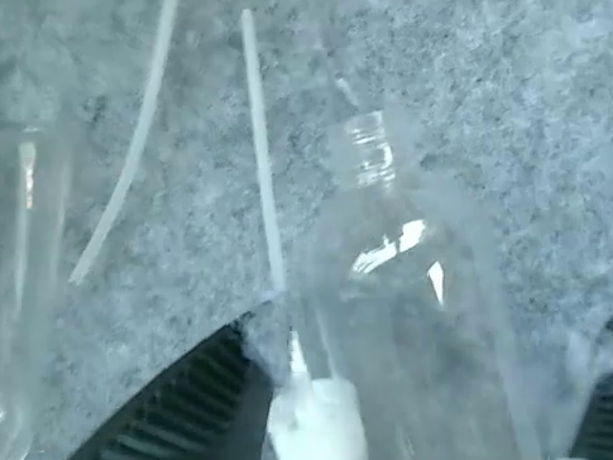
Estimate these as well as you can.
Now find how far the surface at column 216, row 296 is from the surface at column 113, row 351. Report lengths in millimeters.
34 mm

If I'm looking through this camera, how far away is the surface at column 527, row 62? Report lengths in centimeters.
13.7 cm

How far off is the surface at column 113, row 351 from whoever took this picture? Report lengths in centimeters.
15.9 cm

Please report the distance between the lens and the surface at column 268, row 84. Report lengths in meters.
0.143 m

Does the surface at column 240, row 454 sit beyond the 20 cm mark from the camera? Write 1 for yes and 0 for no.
0

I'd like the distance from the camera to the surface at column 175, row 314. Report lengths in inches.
6.1 in

